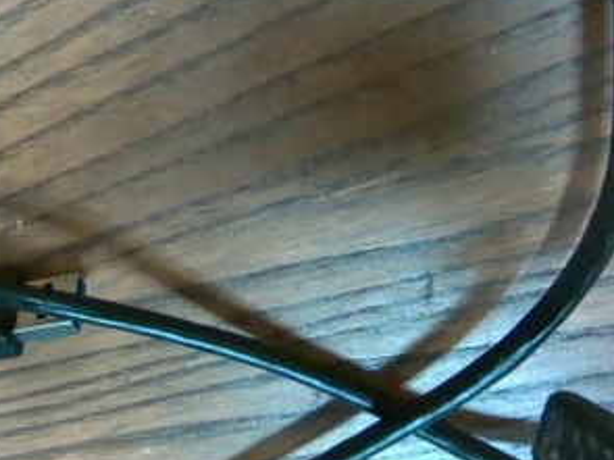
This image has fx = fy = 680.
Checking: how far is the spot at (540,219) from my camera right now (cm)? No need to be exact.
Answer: 12 centimetres, roughly.
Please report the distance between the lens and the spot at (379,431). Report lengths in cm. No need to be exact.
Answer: That's 14 centimetres.
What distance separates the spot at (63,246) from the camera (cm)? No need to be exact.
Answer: It's about 13 centimetres away.
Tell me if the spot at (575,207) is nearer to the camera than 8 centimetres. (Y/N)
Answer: N.
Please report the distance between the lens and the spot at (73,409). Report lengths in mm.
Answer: Roughly 144 millimetres from the viewpoint.
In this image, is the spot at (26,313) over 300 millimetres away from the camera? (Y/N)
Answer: N.
